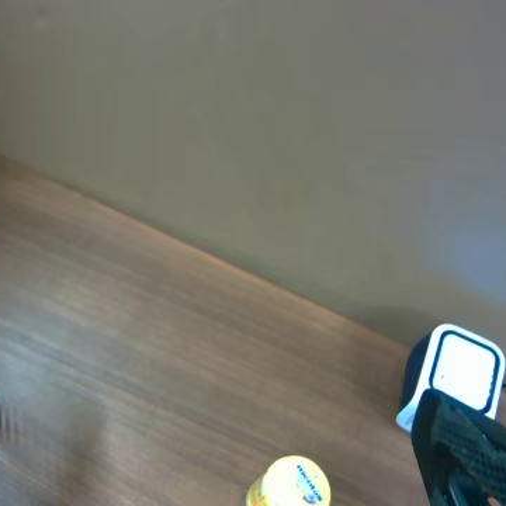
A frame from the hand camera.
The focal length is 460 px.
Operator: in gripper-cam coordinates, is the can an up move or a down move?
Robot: Down.
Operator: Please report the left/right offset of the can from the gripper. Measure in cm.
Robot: 9.3 centimeters right.
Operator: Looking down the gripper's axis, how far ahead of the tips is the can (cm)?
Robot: Roughly 19.6 centimeters.
